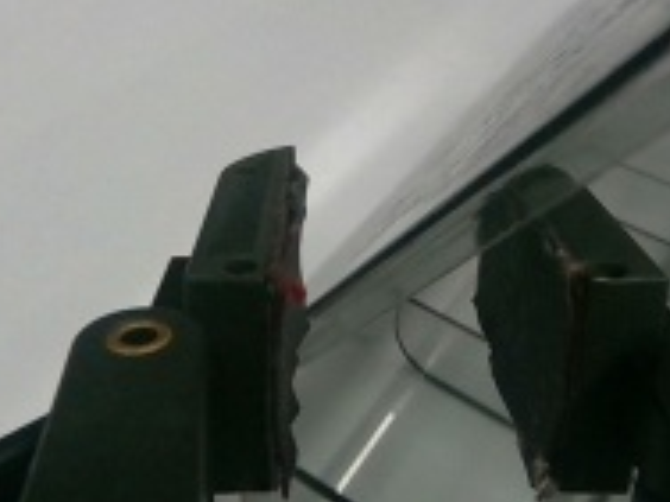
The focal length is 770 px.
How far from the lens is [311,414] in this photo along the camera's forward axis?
190 mm

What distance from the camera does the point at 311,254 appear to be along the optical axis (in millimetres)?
230

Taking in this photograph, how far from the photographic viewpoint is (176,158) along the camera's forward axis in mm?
256

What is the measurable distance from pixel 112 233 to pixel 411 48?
15.1cm

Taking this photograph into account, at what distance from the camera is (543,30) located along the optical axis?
0.332 m

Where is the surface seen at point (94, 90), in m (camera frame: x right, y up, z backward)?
(-0.089, 0.059, -0.279)

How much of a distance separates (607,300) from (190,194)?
187 mm

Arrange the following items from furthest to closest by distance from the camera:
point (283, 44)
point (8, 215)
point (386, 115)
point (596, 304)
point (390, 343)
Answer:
1. point (283, 44)
2. point (386, 115)
3. point (8, 215)
4. point (390, 343)
5. point (596, 304)

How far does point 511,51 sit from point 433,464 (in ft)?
0.639

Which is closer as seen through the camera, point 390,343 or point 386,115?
point 390,343

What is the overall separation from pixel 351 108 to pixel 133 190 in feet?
0.283

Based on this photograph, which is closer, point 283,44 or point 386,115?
point 386,115

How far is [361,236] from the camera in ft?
0.763

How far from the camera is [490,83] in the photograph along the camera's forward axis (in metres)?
0.299

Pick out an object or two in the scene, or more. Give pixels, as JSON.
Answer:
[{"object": "tilted lid", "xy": [636, 48]}]

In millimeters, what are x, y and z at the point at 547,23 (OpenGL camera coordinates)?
(93, 101, -335)

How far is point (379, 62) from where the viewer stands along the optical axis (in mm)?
305

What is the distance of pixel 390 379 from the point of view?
0.651 feet
